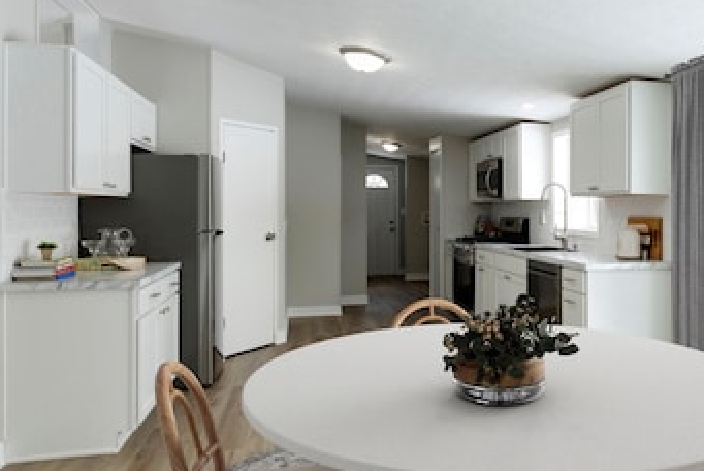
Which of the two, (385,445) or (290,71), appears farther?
(290,71)

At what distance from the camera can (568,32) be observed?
3.06 metres

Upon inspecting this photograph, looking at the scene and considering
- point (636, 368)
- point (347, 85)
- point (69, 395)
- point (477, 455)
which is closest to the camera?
point (477, 455)

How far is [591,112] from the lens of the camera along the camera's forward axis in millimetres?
4193

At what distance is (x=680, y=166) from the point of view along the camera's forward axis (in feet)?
11.4

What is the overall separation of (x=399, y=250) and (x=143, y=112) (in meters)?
6.88

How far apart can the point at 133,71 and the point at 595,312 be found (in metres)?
3.88

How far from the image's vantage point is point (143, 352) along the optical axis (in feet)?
11.1

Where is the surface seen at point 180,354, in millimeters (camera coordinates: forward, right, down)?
(4219, -1112, 788)

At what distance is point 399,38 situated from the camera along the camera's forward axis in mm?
3672

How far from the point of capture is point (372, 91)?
5473 millimetres

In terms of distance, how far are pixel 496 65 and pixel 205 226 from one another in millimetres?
2349

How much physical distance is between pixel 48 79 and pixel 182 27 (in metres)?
1.41

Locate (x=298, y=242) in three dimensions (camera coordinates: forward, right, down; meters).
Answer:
(7.02, -0.57, 0.07)

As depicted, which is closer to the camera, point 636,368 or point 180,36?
point 636,368

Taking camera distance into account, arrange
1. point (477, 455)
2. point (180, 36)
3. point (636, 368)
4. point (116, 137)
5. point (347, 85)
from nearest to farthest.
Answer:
point (477, 455) < point (636, 368) < point (116, 137) < point (180, 36) < point (347, 85)

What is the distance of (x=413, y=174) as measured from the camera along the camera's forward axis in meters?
10.6

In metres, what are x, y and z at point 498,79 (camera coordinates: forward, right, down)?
(4.32, 1.16, -1.23)

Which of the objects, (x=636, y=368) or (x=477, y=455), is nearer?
(x=477, y=455)

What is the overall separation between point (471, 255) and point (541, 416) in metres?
4.69

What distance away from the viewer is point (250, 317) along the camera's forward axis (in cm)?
534

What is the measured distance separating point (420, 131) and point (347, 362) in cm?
613

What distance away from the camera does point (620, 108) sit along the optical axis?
3.77 metres
